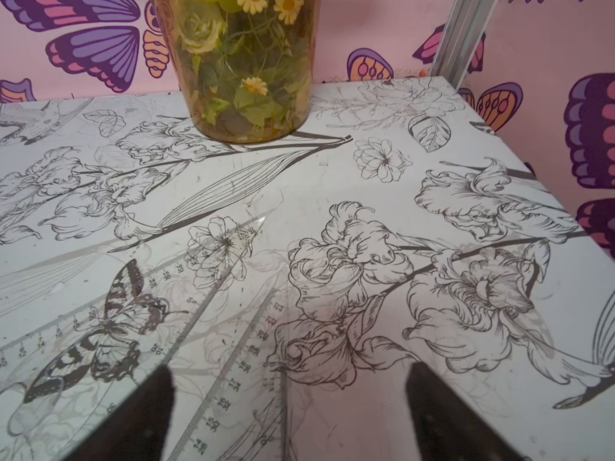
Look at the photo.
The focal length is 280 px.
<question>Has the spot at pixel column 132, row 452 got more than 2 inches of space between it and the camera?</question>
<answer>Yep</answer>
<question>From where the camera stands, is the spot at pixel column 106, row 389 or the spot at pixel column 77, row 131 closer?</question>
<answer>spot at pixel column 106, row 389</answer>
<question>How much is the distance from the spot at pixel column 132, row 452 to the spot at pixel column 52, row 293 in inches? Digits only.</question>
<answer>7.3</answer>
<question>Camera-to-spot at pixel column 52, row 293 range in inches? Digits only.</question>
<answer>7.4</answer>
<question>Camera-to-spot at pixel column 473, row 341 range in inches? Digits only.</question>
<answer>7.4</answer>
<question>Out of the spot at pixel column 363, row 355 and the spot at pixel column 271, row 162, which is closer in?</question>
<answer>spot at pixel column 363, row 355</answer>
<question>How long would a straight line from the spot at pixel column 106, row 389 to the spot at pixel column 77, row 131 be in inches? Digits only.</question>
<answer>11.0</answer>
